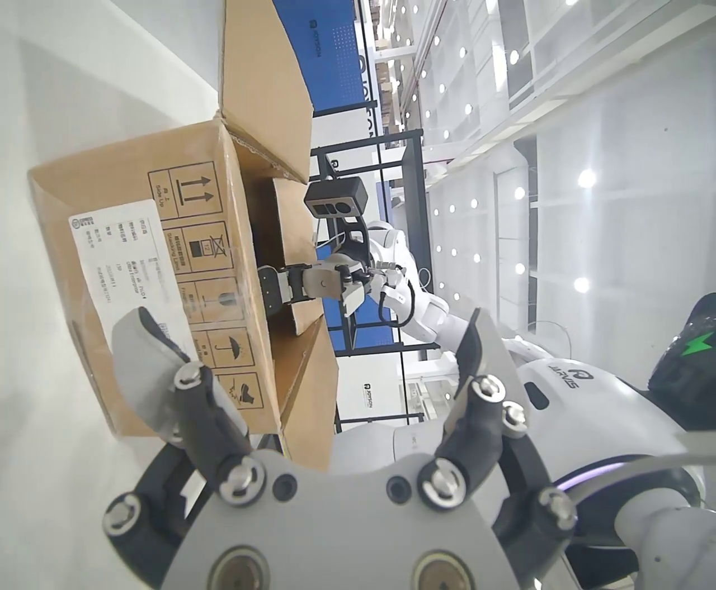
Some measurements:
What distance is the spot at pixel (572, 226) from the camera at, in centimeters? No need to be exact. 386 cm
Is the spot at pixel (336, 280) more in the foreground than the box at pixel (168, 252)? no
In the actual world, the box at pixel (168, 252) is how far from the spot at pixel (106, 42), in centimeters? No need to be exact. 27 cm
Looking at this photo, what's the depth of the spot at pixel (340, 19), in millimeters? 2789 mm
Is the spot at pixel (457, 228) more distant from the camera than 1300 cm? no
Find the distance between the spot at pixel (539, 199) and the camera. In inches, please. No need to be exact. 171 in
